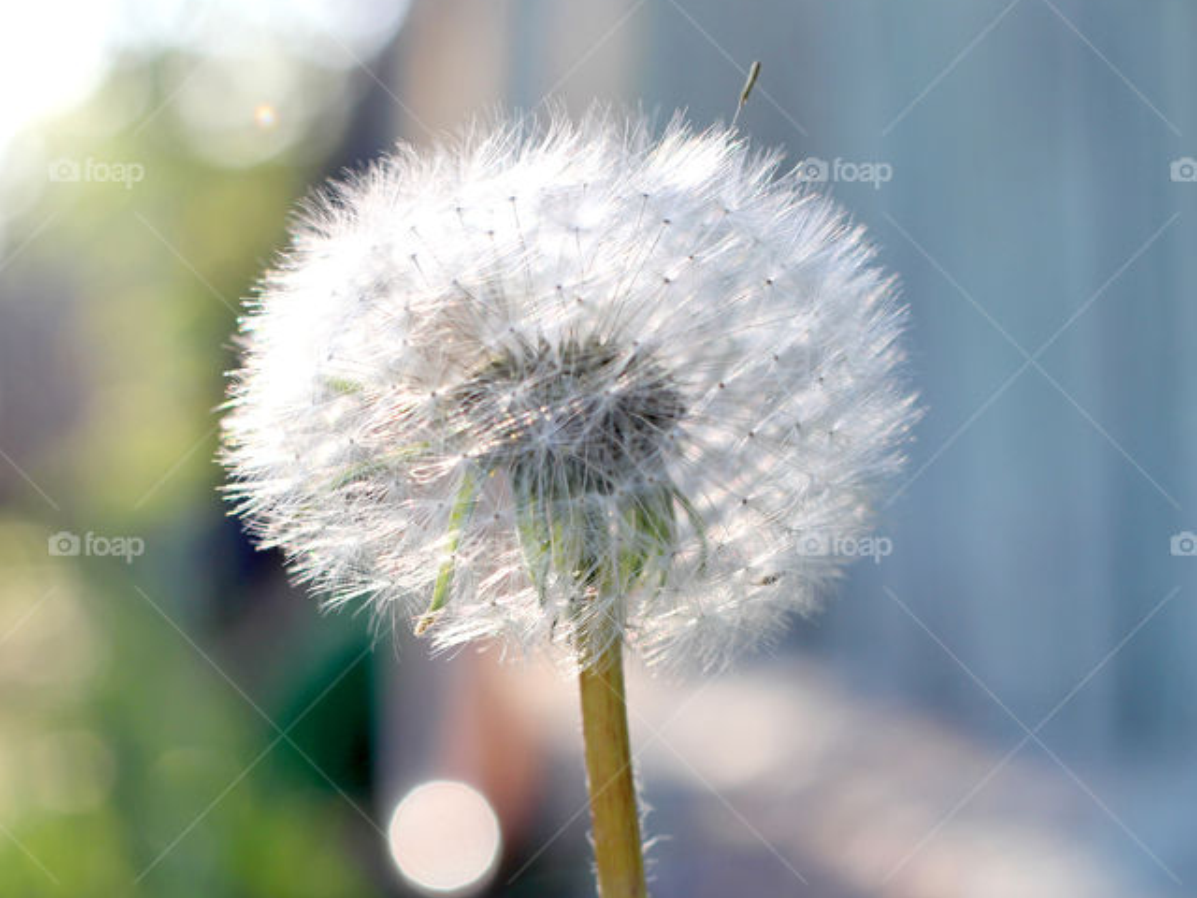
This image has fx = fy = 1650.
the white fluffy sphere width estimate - 44 mm
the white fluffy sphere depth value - 108 mm
